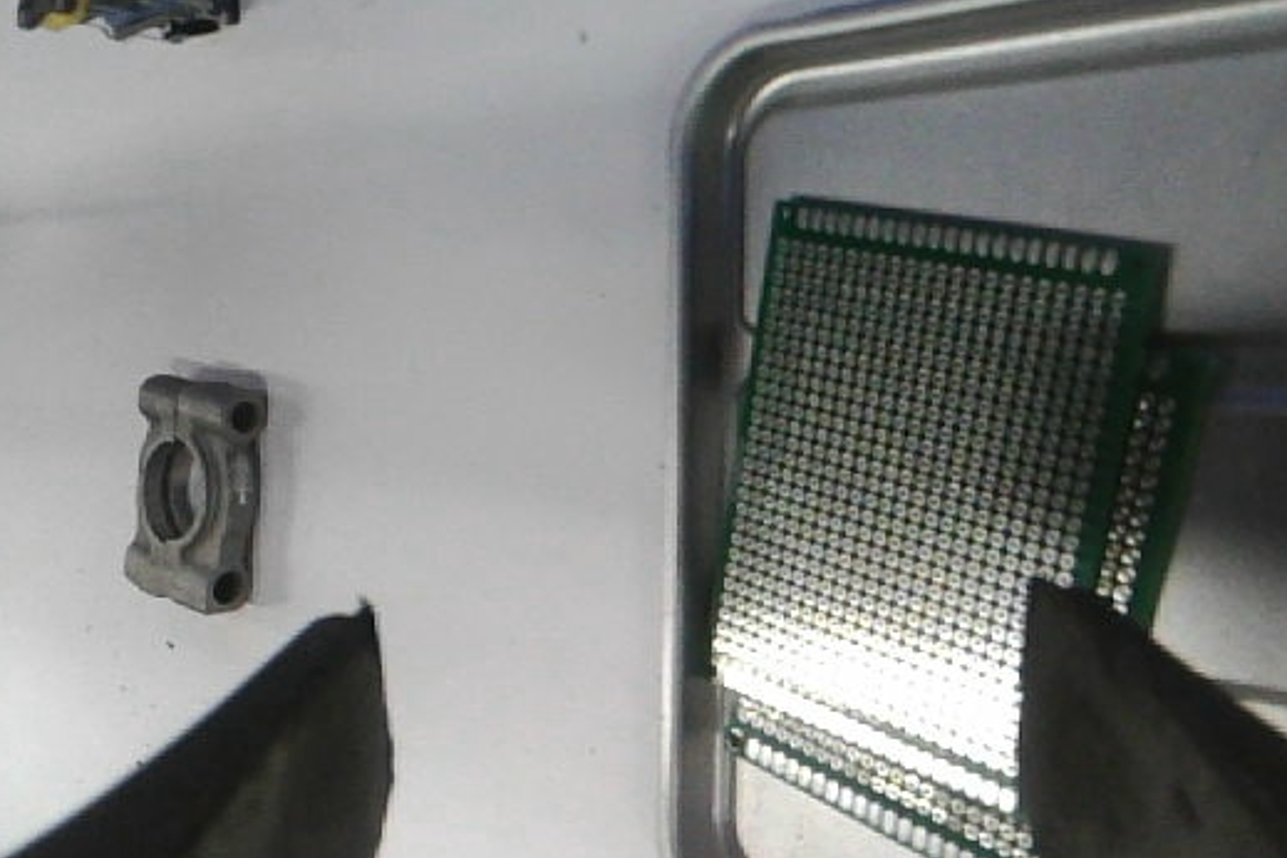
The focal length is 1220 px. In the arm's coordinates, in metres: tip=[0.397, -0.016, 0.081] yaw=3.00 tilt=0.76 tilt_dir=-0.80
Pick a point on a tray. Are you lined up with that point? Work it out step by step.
Tray: at (1256, 100)
Where the gripper would land, going straight down: (1013, 607)
Offset right in the image ≈ 0.036 m
Offset up in the image ≈ 0.066 m
Image right, in the arm's axes = (cos(yaw), sin(yaw)) = (cos(3.00), sin(3.00)) = (-0.990, 0.141)
Image up, in the arm's axes = (-sin(yaw), cos(yaw)) = (-0.141, -0.990)
Move = offset right * image right + offset up * image up = 0.036 * (-0.990, 0.141) + 0.066 * (-0.141, -0.990) = (-0.045, -0.060) m
Target = tip + move = (0.397, -0.016) + (-0.045, -0.060) = (0.352, -0.076) m
Distance to move = sqrt((-0.045)^2 + (-0.060)^2) = 0.075 m
Lined up (within 0.02 m)? 0.075 >= 0.02, so no
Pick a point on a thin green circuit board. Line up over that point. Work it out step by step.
Thin green circuit board: at (968, 425)
Where the gripper would land, going straight down: (1013, 607)
Offset right in the image ≈ -0.005 m
Offset up in the image ≈ 0.027 m
Image right, in the arm's axes = (cos(yaw), sin(yaw)) = (cos(3.00), sin(3.00)) = (-0.990, 0.141)
Image up, in the arm's axes = (-sin(yaw), cos(yaw)) = (-0.141, -0.990)
Move = offset right * image right + offset up * image up = -0.005 * (-0.990, 0.141) + 0.027 * (-0.141, -0.990) = (0.001, -0.027) m
Target = tip + move = (0.397, -0.016) + (0.001, -0.027) = (0.398, -0.043) m
Distance to move = sqrt(0.001^2 + (-0.027)^2) = 0.027 m
Lined up before the move (within 0.02 m)? 0.027 >= 0.02, so no
